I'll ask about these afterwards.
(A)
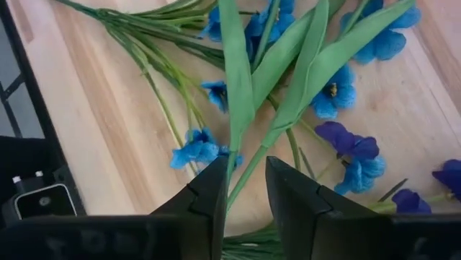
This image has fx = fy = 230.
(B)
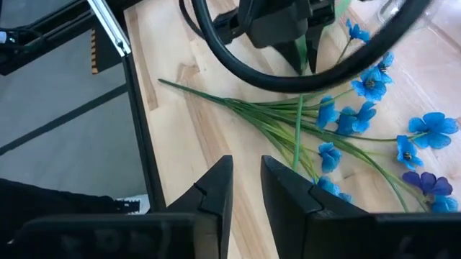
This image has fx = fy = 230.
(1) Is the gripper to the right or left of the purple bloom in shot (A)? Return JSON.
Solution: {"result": "left"}
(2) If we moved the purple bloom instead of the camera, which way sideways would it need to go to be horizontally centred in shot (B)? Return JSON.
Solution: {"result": "left"}
